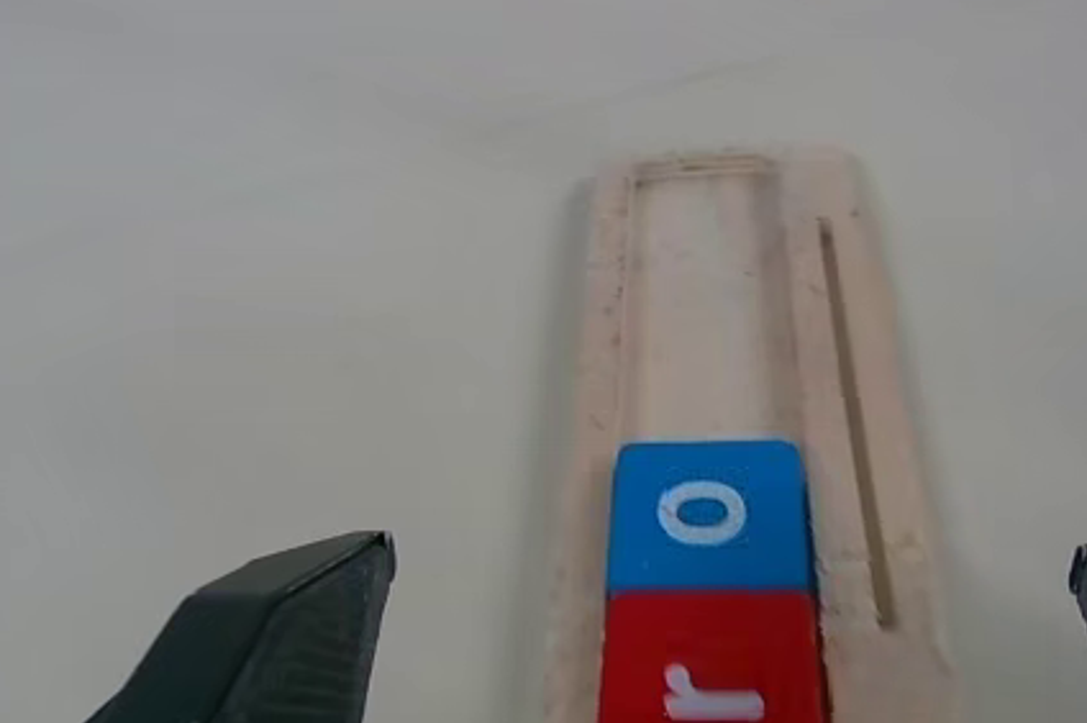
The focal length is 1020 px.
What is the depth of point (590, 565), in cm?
16.1
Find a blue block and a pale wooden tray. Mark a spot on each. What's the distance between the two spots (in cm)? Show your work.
Blue block: at (708, 514), depth ≈ 15.2 cm
Pale wooden tray: at (737, 288), depth ≈ 20.2 cm
Offset across the image ≈ 4.6 cm
Depth offset = 20.2 - 15.2 = 5.0 cm
Distance = sqrt(offset across the image^2 + depth offset^2) = sqrt(4.6^2 + 5.0^2) = 6.8 cm
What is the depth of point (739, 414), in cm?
17.7
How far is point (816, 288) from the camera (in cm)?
20.1
